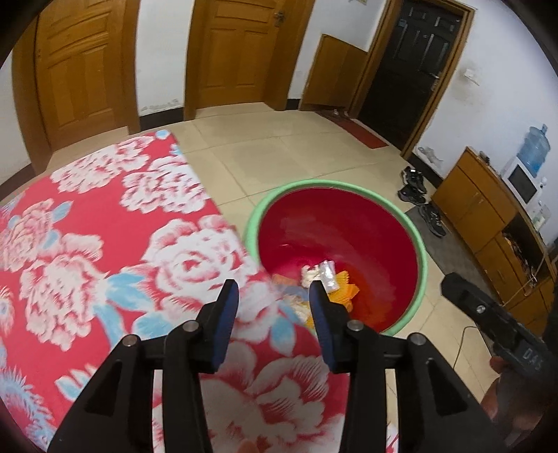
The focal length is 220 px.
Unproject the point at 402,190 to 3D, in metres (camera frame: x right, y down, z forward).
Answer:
(0.886, -0.284, 1.309)

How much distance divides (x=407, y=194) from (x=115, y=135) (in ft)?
7.20

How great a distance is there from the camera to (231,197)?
3.296 ft

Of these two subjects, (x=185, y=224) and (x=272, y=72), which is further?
(x=272, y=72)

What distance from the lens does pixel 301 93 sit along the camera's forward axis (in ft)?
5.95

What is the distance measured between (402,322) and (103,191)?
38.2 centimetres

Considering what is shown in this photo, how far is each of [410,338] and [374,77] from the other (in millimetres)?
2770

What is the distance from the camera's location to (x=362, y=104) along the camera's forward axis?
212.5 centimetres

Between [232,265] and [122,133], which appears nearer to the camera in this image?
[232,265]

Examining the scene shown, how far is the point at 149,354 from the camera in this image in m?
0.06

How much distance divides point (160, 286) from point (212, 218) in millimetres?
82

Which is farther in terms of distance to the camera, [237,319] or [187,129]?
[187,129]

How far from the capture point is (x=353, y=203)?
0.33 m

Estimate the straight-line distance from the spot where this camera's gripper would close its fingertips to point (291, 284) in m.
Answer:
0.30

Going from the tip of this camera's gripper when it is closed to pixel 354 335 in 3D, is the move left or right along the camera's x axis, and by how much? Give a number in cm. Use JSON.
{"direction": "right", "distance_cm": 3.0}

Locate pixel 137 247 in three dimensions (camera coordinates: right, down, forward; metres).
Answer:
(-0.125, 0.015, 0.163)

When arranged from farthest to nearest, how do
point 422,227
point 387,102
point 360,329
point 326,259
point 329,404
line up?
point 387,102 > point 422,227 > point 326,259 > point 329,404 > point 360,329

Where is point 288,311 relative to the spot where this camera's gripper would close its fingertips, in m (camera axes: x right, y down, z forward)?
(0.010, 0.028, 0.027)

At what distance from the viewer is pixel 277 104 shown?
5.897 ft

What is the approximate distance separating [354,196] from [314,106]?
2.13 m

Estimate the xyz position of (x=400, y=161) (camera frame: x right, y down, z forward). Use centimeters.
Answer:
(123.5, -69.3, 180.0)

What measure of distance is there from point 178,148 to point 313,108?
7.182 ft

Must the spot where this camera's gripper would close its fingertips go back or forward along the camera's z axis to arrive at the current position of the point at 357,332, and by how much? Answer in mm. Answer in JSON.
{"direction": "back", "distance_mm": 58}

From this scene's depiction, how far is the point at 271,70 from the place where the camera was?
1635 millimetres

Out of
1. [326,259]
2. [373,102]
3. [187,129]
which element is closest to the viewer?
[326,259]

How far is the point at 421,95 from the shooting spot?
1489mm

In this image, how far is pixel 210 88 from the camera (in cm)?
149.9
